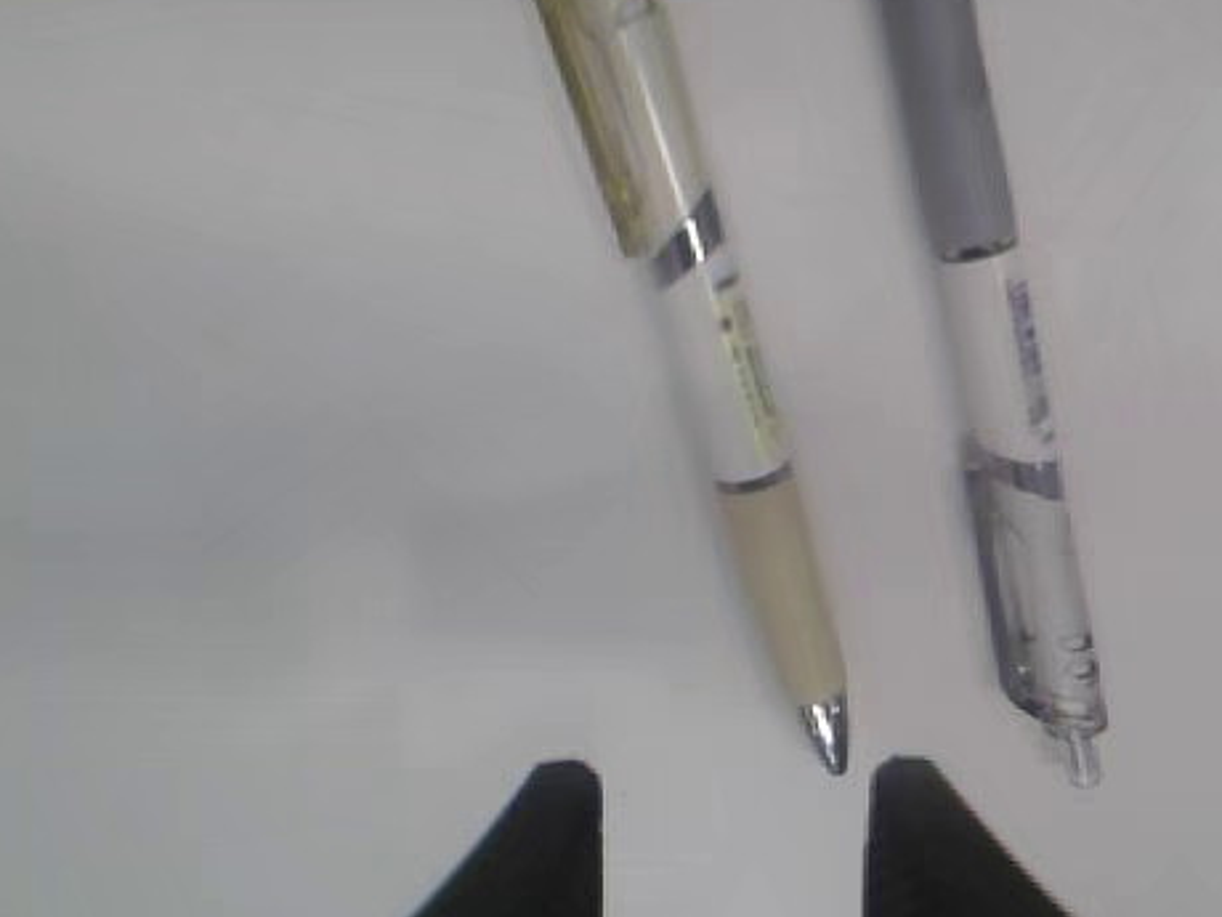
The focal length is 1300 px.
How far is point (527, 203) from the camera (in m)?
0.179
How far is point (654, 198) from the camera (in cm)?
17.5
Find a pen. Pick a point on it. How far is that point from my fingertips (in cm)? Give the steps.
Where the fingertips would meet: at (739, 857), depth ~ 12.0 cm
Pen: at (1026, 556), depth ~ 19.9 cm
Forward = object depth - fingertip depth = 19.9 - 12.0 = 7.9 cm
Right of the fingertips ~ 4.5 cm
Down from the fingertips ~ -2.5 cm
Distance = sqrt(forward**2 + right**2 + down**2) = sqrt(7.9**2 + 4.5**2 + (-2.5)**2) = 9.4 cm
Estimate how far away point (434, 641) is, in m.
0.198
